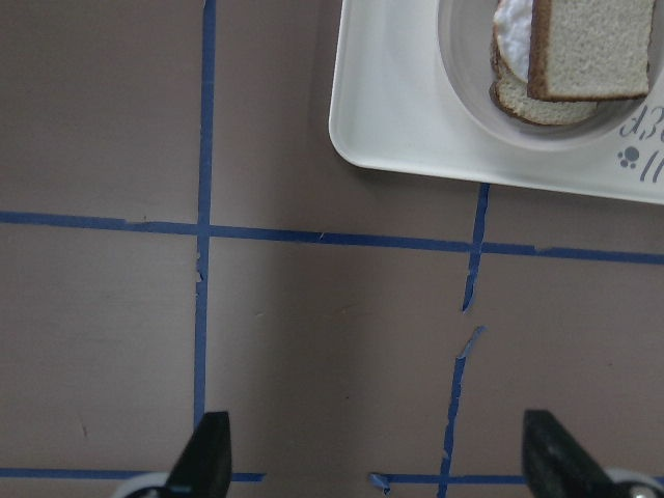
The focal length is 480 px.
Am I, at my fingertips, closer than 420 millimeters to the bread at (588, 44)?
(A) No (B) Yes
B
